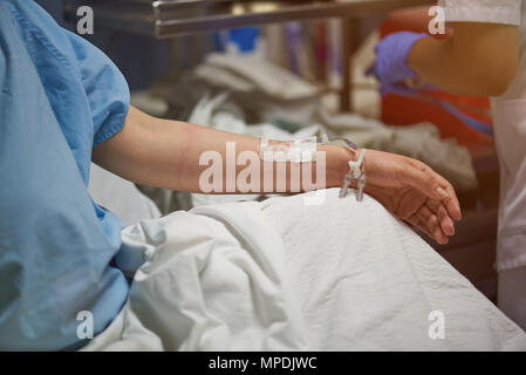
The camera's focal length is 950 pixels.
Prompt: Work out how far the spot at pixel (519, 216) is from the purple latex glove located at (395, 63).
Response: 32 centimetres

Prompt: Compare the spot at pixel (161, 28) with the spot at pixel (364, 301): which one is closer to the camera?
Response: The spot at pixel (364, 301)

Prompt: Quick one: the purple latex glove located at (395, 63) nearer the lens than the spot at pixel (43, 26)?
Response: No

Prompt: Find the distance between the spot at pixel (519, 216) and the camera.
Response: 139 centimetres

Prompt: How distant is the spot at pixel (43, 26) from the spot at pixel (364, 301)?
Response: 49 centimetres

